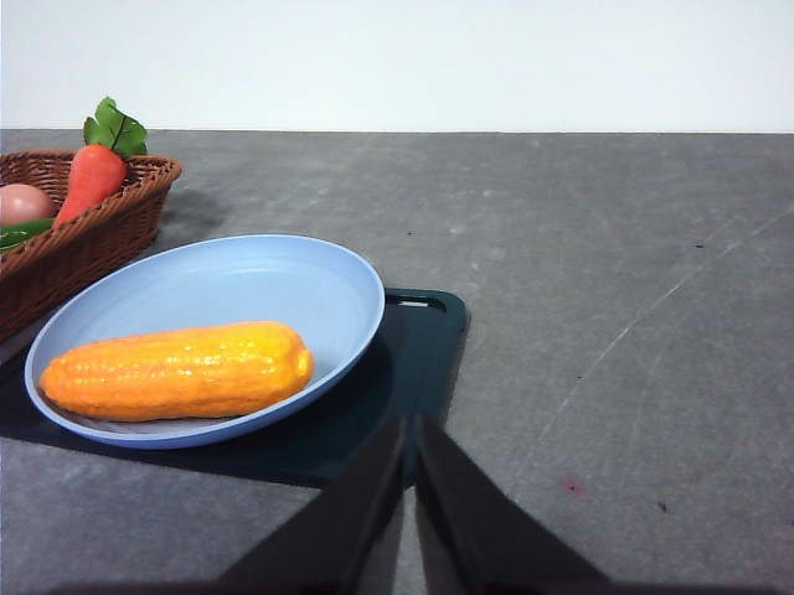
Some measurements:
### Tell me the distance from the viewpoint to the flat black tray located at column 414, row 358. No need to be exact. Use a full sentence.
In this image, the depth of the flat black tray located at column 414, row 358 is roughly 33 cm.

### How wide do my fingers need to spread to hold the corn located at column 178, row 370? No need to be exact. Use a full sentence.
The width across the corn located at column 178, row 370 works out to 4 cm.

### Report the depth value at the light-blue plate located at column 273, row 279. No need to be exact. Use a full sentence.
Measured from the camera, the light-blue plate located at column 273, row 279 is 40 cm away.

### Actual length of the corn located at column 178, row 370, please. No need to be exact. Use a full sentence.
The longest side of the corn located at column 178, row 370 is approximately 14 cm.

### Camera-to-corn located at column 178, row 370 range? No need to be exact. Use a full sentence.
From the viewpoint of this photo, the corn located at column 178, row 370 is 27 cm away.

